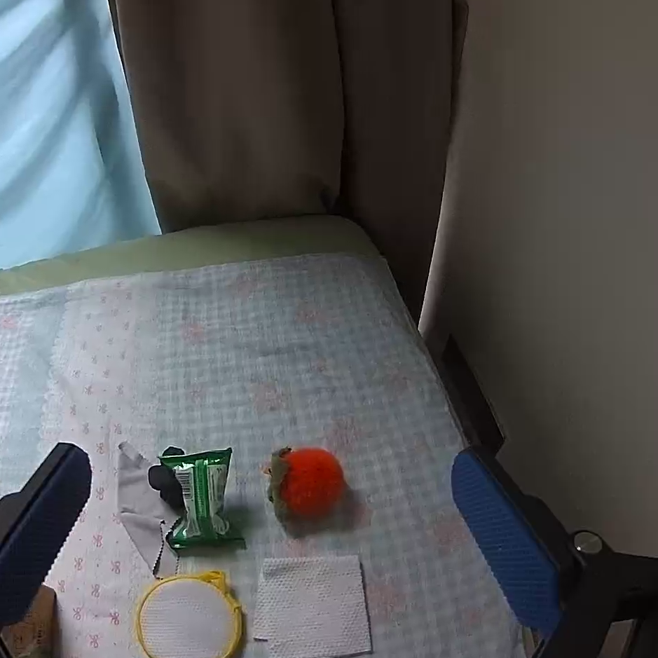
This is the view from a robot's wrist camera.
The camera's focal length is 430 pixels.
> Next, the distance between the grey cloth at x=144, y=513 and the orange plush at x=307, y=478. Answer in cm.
Roughly 19.4cm
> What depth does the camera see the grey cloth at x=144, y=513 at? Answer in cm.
Roughly 44.3cm
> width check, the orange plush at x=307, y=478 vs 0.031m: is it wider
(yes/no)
Yes
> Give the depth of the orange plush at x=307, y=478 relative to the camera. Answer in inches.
Roughly 15.8in
